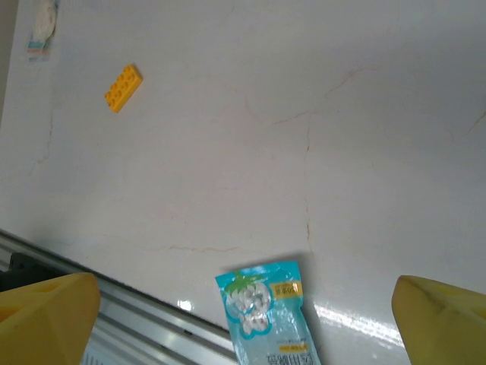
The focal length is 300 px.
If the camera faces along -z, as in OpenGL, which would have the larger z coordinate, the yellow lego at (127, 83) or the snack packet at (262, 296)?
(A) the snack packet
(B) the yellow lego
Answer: A
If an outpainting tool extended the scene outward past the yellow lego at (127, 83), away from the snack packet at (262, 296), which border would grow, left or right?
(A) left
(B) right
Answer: A
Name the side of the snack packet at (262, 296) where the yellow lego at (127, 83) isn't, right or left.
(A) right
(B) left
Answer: A
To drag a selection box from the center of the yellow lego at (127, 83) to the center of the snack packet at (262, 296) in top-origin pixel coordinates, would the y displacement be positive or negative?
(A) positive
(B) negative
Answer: A
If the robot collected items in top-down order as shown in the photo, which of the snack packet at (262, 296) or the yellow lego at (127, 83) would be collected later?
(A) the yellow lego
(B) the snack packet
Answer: B
